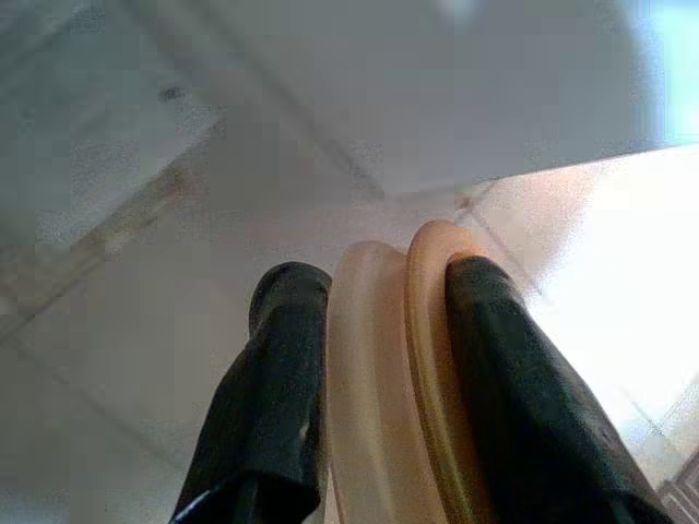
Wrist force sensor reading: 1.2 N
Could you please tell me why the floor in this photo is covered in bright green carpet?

The floor isn't covered in green carpet; it has pale tiles.

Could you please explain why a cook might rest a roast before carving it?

Resting lets the juices settle, so the meat stays moister when it's carved.

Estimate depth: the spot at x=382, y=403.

It's 2.6 in away.

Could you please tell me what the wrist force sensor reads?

It reads 1.2 N.

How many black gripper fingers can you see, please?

Two black fingers.

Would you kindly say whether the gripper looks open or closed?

Closed, or nearly so.

